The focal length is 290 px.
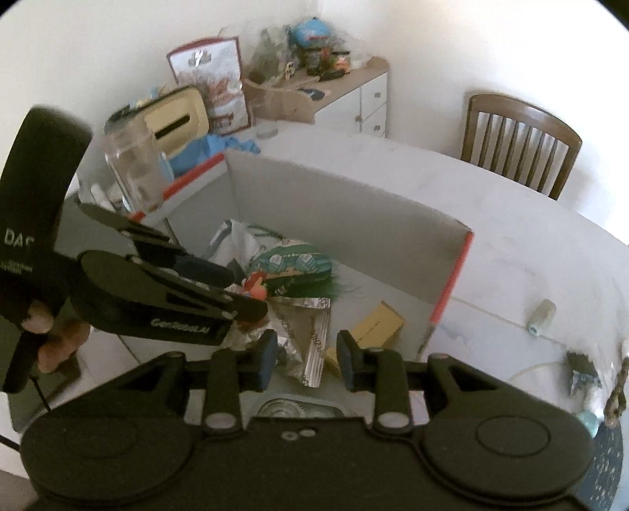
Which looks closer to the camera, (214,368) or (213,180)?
(214,368)

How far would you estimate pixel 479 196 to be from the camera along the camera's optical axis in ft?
1.30

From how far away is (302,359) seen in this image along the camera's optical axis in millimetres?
234

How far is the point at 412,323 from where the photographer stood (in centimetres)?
27.5

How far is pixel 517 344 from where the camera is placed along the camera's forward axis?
243 millimetres

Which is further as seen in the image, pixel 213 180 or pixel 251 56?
pixel 251 56

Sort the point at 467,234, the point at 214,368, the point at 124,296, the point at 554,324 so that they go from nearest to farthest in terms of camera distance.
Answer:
1. the point at 214,368
2. the point at 124,296
3. the point at 467,234
4. the point at 554,324

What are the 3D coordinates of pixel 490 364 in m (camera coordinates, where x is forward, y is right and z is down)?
(0.235, 0.179, 0.097)

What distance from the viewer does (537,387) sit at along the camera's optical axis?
0.21 m

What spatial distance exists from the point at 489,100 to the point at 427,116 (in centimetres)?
30.3

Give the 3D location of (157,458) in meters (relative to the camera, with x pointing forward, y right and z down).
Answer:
(0.040, -0.028, 0.036)

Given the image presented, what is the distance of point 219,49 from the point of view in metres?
0.45

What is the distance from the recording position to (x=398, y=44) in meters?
0.84

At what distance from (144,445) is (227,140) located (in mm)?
526

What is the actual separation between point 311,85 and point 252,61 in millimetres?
187

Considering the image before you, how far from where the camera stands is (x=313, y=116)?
61.2cm

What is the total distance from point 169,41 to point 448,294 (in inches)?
32.40

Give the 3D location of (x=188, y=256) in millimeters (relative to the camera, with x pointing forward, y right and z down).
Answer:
(203, -88, -7)

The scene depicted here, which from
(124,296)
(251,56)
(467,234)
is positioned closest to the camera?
(124,296)

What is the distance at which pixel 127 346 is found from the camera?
0.28 metres

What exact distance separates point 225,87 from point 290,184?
1.303 feet

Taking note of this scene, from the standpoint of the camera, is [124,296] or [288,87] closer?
[124,296]

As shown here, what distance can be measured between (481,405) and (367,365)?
0.148 ft
